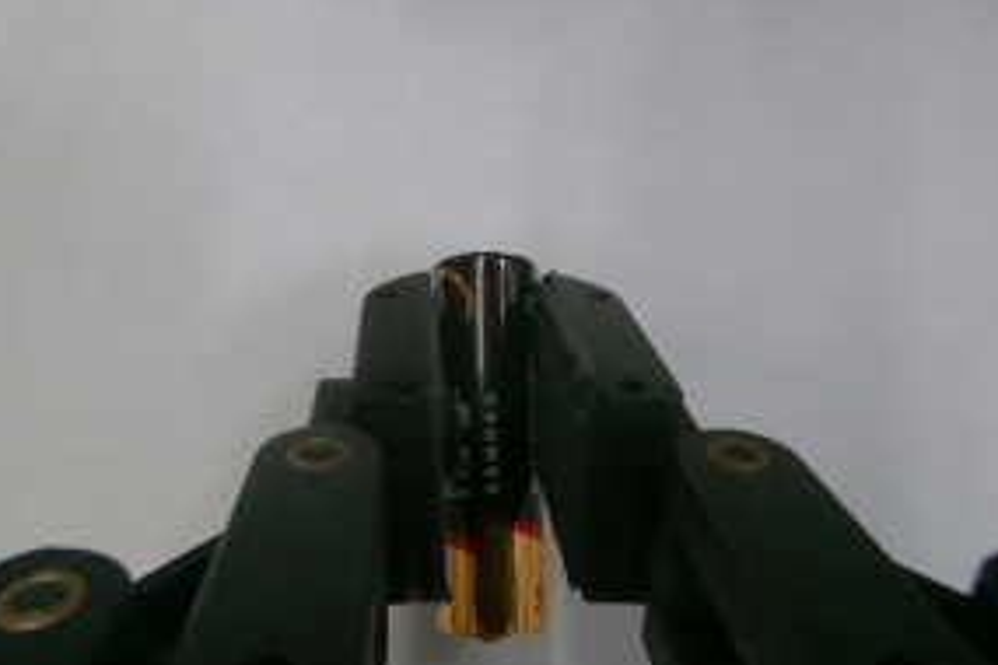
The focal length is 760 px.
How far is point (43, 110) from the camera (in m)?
0.130
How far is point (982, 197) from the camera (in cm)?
13.4
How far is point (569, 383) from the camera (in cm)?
9.1
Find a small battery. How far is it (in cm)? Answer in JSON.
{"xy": [488, 610], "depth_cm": 10.0}
